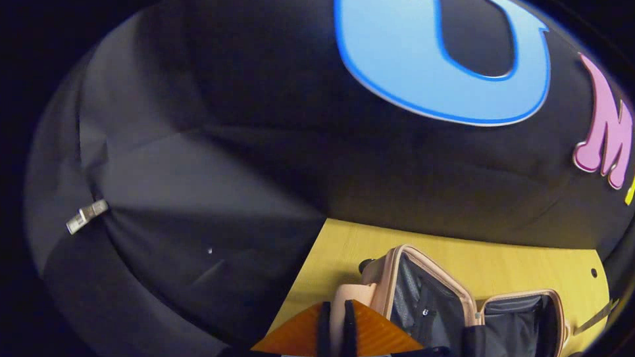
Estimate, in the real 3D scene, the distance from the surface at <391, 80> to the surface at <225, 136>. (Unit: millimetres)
approx 247 mm
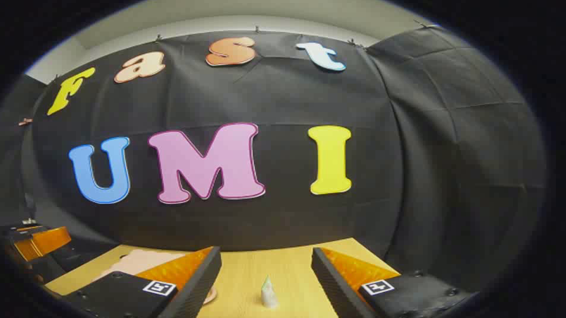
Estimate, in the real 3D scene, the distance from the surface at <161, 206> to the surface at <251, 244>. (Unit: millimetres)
approx 362 mm
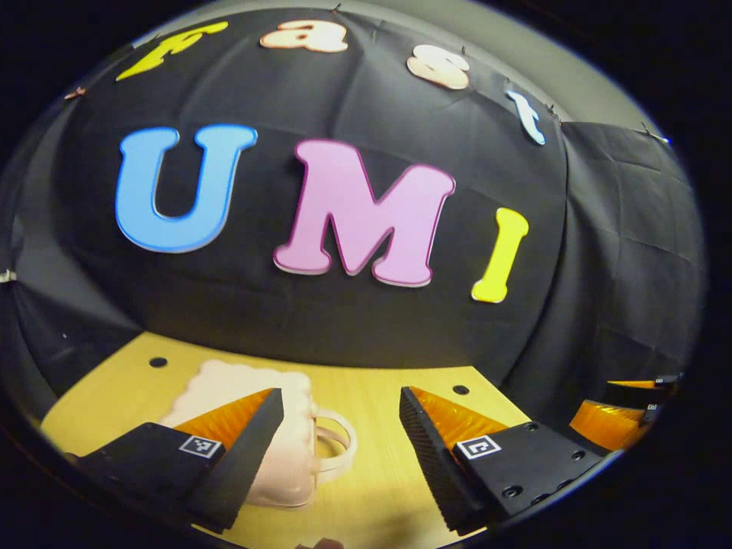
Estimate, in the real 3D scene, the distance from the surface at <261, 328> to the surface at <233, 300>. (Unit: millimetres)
approx 97 mm
